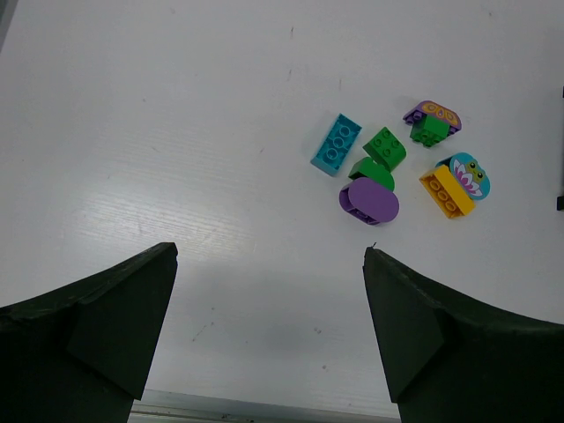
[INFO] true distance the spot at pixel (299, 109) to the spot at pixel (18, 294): 14in
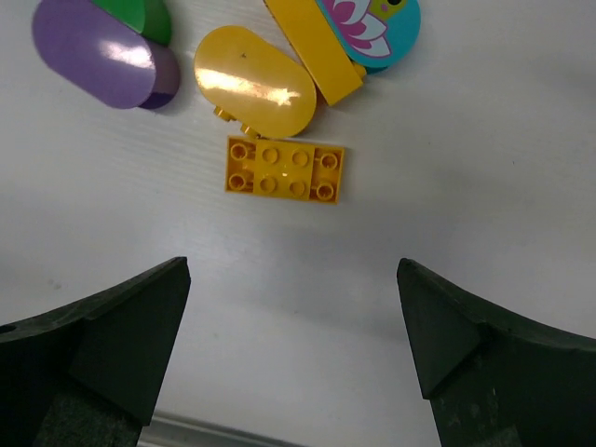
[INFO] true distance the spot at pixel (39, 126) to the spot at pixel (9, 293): 5in
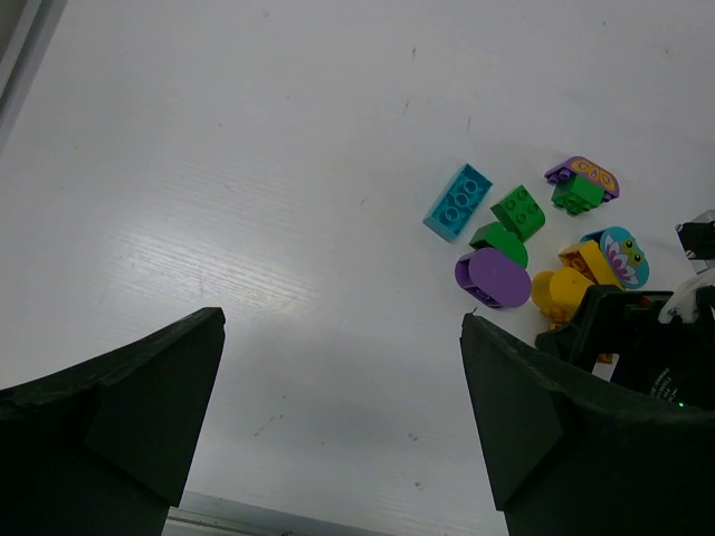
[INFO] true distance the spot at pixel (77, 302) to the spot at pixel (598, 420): 15in
